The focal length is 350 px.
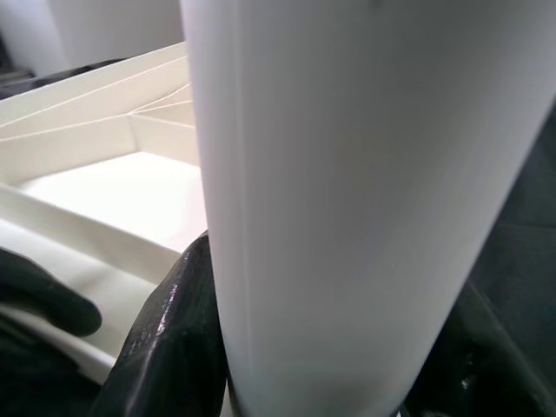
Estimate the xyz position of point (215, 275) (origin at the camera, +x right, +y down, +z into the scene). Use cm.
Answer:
(-1.1, 1.2, 6.1)

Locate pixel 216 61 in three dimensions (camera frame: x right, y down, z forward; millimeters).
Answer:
(-9, -22, 52)

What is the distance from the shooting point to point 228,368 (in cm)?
6.3

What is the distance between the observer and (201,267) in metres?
0.068

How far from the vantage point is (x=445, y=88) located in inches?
1.83

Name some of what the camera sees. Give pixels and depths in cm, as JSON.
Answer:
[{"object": "leg", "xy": [347, 173], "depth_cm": 5.2}]

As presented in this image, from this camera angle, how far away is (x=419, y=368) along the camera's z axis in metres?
0.060

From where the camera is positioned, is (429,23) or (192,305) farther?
(192,305)

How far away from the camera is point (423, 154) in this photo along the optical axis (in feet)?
0.166

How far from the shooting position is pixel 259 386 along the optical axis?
0.060 m

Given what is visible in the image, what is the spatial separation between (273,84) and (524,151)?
0.039 metres

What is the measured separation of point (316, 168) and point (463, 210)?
0.082 ft

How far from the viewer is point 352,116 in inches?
1.90

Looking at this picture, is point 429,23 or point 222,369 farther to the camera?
point 222,369

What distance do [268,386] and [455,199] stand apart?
0.044m

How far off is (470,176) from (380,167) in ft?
0.047

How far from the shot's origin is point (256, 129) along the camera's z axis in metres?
0.053
